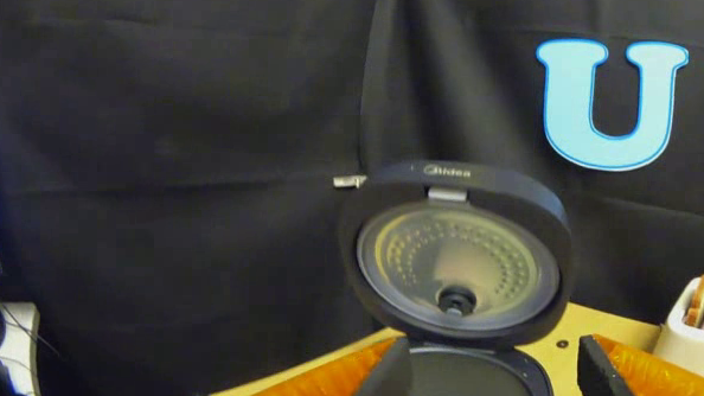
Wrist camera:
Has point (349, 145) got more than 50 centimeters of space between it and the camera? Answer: Yep.
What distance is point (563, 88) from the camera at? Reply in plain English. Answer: Point (563, 88) is at a depth of 66.6 centimeters.
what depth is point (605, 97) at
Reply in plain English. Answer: The camera's distance to point (605, 97) comes out to 59.8 centimeters.
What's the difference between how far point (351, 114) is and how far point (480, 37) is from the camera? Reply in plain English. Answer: Along the depth axis, point (351, 114) lies beyond point (480, 37) by 24.3 centimeters.
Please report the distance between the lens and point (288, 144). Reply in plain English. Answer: Point (288, 144) sits 94.9 centimeters from the camera.
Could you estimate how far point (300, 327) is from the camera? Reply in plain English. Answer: In camera coordinates, point (300, 327) has a depth of 104.2 centimeters.
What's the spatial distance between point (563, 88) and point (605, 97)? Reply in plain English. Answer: Point (563, 88) and point (605, 97) are 9.6 centimeters apart.
